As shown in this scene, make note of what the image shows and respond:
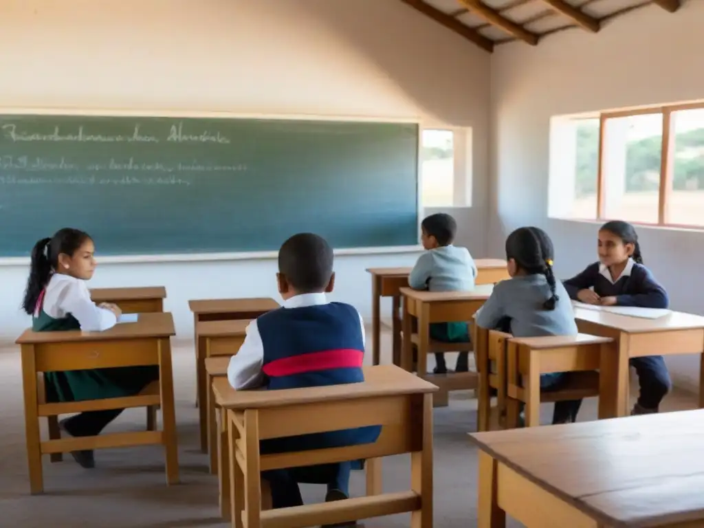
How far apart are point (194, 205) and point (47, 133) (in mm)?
1264

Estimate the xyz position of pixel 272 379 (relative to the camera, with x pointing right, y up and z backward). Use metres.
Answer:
(-0.24, -0.34, -2.10)

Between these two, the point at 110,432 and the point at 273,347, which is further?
the point at 110,432

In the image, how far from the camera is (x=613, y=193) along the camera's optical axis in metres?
5.57

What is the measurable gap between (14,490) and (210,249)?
129 inches

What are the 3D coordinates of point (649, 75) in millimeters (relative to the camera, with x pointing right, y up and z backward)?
(2011, 1276, -4793)

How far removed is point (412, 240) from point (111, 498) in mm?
4244

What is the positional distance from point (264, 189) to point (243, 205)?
232 mm

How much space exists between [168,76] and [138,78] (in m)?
0.24

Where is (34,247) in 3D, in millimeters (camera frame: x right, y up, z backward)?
(-1359, 69, -3035)

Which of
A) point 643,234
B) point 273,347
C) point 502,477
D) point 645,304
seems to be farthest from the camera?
point 643,234

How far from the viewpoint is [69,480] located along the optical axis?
309 cm

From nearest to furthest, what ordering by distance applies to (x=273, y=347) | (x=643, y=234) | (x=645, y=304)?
(x=273, y=347)
(x=645, y=304)
(x=643, y=234)

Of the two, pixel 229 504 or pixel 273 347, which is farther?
pixel 229 504

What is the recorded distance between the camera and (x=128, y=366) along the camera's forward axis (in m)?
2.99

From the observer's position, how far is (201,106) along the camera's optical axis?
5949mm

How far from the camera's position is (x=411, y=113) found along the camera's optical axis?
6574mm

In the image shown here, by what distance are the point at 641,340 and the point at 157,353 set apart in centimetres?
207

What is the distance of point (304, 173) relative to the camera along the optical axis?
6.25 metres

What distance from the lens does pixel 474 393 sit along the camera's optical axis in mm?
4391

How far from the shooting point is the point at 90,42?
18.6 feet

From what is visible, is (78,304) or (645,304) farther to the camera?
(645,304)

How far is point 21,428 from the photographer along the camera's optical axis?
3775 millimetres
